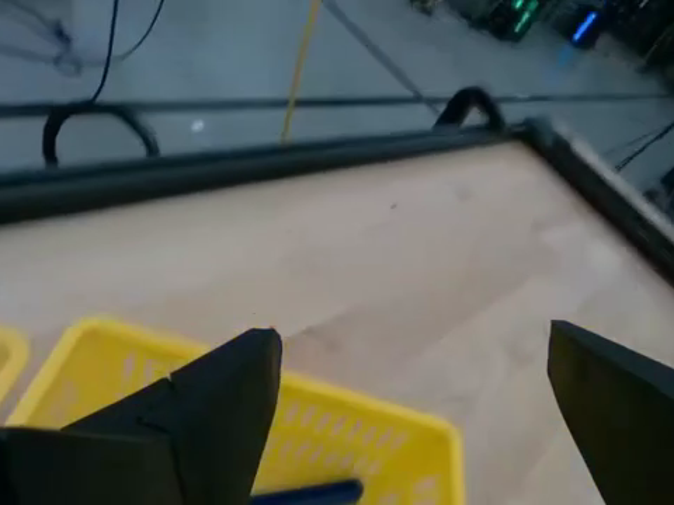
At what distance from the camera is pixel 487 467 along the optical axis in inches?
9.79

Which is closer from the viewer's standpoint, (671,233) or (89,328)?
(89,328)

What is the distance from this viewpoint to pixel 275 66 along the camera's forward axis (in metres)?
2.22

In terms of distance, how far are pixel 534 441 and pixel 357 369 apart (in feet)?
0.41

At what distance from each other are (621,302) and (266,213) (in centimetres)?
35.6

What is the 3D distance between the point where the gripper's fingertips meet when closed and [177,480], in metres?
0.06

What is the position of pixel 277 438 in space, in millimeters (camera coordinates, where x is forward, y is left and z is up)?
(195, 25, -79)

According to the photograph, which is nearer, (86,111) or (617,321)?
(617,321)

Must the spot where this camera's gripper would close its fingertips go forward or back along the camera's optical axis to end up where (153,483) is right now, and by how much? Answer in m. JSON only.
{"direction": "back", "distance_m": 0.051}

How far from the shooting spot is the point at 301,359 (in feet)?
0.81

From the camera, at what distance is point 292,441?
196 mm

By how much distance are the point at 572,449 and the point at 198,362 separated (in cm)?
28.6

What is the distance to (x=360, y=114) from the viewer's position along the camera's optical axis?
2244 millimetres

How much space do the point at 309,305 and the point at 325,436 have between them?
9.4cm

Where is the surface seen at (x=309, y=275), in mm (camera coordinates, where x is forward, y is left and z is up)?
(289, 17, -15)

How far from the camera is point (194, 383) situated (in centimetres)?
7.5

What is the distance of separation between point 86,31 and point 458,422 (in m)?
2.07

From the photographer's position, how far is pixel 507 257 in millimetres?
394

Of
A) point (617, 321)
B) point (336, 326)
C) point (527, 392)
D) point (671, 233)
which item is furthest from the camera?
point (671, 233)

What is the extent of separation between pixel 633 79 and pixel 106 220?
20.266 feet

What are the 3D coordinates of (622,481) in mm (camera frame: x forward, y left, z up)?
(76, -50, -41)

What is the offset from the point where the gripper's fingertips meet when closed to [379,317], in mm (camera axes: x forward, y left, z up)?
(181, -9, -22)

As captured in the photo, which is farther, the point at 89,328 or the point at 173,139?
the point at 173,139

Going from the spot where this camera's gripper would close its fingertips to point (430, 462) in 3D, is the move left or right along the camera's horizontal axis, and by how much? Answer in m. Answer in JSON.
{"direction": "right", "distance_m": 0.020}

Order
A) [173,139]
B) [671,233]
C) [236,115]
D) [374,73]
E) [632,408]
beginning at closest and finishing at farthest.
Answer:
[632,408], [671,233], [173,139], [236,115], [374,73]

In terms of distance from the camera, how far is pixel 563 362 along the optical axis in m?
0.10

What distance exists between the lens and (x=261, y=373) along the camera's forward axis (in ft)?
0.30
